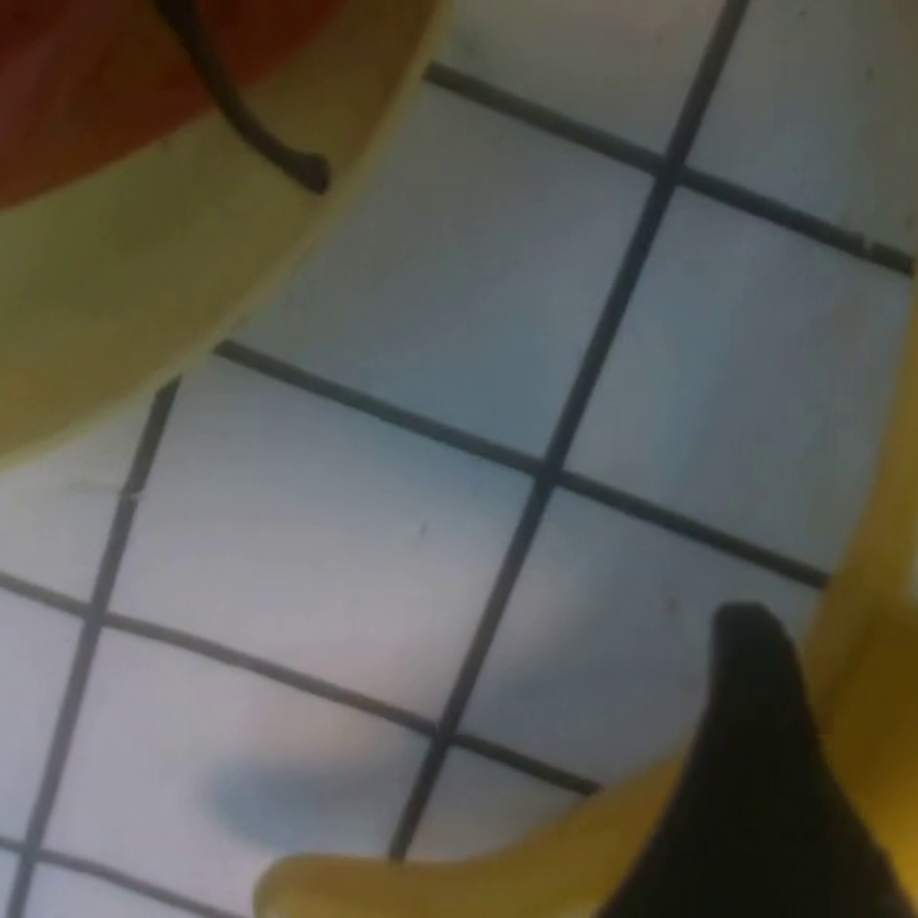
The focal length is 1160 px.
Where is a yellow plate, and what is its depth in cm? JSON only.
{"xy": [111, 278], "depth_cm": 15.8}
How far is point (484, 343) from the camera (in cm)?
15.9
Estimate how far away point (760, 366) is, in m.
0.158
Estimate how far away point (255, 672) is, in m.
0.173
